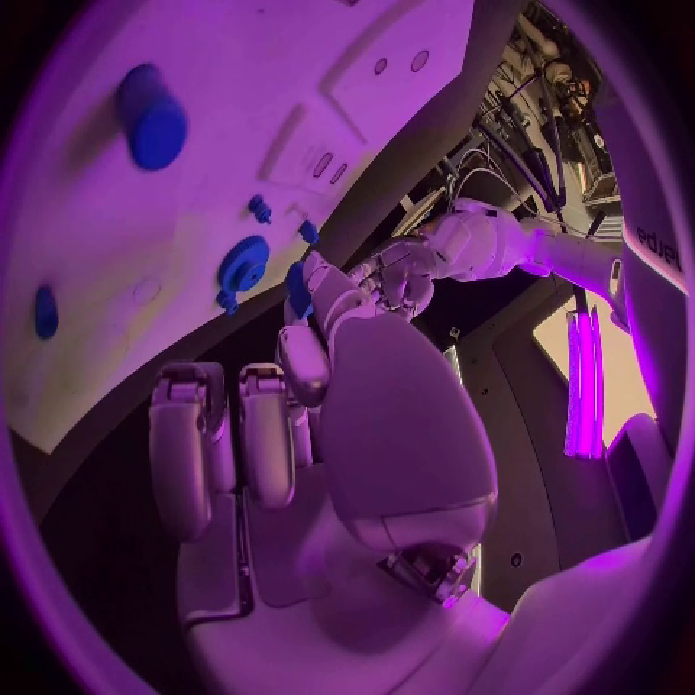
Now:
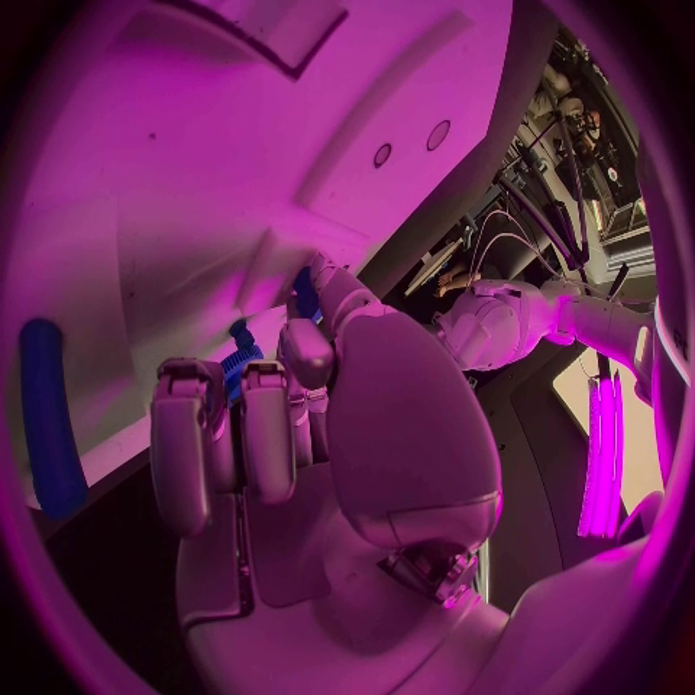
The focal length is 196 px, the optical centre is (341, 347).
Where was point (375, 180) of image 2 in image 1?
[375, 84]
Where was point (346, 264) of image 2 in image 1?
[346, 162]
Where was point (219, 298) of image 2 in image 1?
[249, 161]
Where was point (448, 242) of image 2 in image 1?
[429, 191]
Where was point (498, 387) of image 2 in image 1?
[480, 335]
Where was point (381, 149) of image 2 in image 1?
[380, 62]
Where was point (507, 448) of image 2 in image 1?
[491, 392]
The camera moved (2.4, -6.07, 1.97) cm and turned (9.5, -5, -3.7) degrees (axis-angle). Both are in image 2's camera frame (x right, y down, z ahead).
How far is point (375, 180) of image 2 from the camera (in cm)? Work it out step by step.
Match in image 1: (375, 84)
Lens distortion: too large to triangulate
Depth ≈ 10.0 cm
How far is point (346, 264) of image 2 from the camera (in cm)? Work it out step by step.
Match in image 1: (346, 162)
Lens distortion: too large to triangulate
Depth ≈ 16.8 cm
